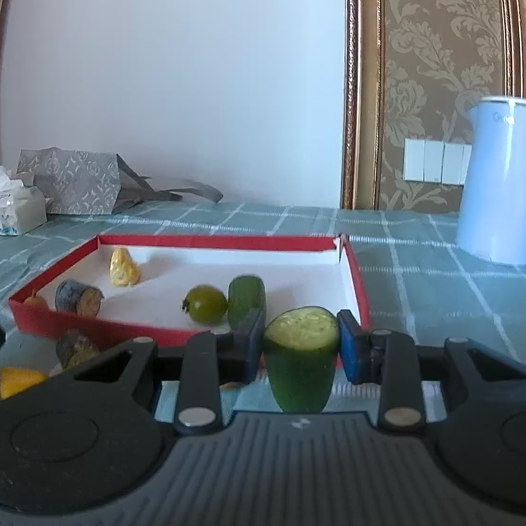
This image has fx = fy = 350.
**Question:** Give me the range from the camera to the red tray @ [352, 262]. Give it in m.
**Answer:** 0.350 m

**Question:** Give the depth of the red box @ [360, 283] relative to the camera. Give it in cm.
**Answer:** 29.7 cm

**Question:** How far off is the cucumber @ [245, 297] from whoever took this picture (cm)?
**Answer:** 28.4 cm

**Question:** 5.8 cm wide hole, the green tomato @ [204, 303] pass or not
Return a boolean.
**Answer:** True

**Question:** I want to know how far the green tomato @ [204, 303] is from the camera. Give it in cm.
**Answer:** 27.8 cm

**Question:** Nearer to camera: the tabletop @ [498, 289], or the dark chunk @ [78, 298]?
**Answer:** The dark chunk

